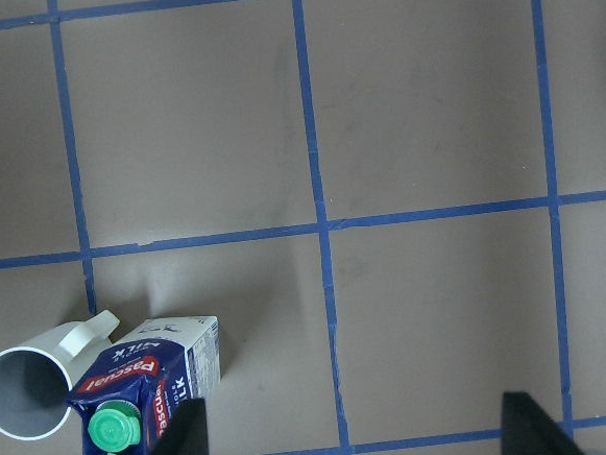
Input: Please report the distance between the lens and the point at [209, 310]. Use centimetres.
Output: 50.4 centimetres
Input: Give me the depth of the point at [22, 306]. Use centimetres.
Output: 50.9 centimetres
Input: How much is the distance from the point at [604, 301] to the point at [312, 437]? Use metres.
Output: 0.338 metres
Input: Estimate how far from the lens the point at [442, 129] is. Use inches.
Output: 19.0 inches
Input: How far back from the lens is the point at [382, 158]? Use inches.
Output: 19.1 inches
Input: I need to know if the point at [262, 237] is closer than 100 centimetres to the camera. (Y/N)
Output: Y
